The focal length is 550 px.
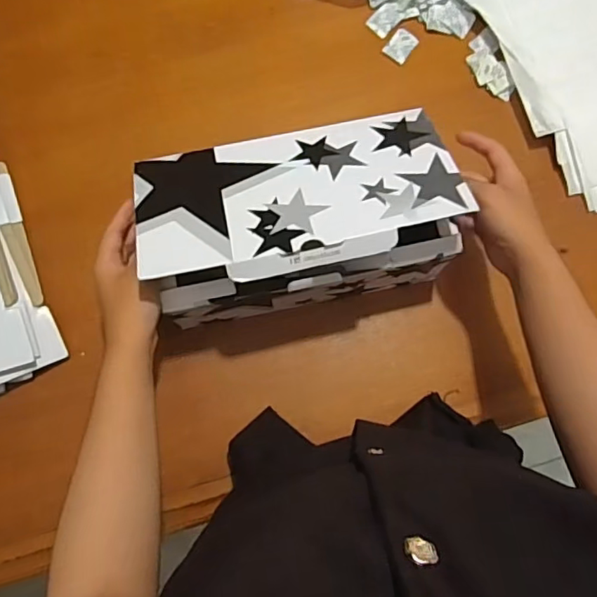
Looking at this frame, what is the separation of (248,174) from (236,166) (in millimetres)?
17

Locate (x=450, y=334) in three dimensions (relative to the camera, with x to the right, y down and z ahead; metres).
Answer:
(0.161, 0.038, 0.582)

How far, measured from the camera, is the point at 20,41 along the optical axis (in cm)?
62.8

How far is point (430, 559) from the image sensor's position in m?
0.235

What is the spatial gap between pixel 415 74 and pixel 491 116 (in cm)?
10.1

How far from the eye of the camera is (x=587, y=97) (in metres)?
0.607

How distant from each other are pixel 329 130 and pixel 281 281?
15.2cm

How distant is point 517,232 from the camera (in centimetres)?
45.1

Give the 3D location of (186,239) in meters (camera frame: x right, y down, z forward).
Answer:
(-0.092, -0.049, 0.449)

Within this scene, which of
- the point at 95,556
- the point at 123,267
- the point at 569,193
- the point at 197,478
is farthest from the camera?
the point at 569,193

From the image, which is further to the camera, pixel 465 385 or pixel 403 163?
pixel 465 385

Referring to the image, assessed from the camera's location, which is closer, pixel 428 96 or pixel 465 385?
pixel 465 385

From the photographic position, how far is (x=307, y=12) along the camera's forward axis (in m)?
0.655

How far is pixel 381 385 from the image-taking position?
0.571 meters

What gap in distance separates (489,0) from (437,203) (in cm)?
34.0

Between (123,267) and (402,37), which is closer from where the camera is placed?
(123,267)

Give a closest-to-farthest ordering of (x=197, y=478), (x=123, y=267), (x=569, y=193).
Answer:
(x=123, y=267), (x=197, y=478), (x=569, y=193)

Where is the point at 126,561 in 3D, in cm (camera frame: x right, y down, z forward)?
(-11.8, 18.0, 37.6)

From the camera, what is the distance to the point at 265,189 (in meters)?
0.478

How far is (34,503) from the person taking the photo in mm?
553

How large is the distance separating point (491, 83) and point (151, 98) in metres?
0.393

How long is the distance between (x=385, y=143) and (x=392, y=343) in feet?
0.674

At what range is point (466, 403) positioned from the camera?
1.871 ft
